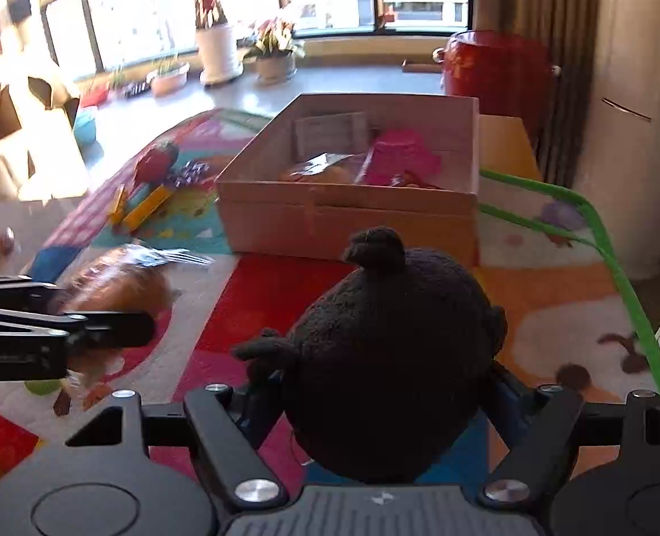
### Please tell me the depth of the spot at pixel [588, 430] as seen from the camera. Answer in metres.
0.072

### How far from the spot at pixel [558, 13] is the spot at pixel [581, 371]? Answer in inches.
38.8

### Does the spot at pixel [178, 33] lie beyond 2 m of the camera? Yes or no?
yes

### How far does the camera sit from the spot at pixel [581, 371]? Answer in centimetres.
21.0

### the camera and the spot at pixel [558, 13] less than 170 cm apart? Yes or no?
yes

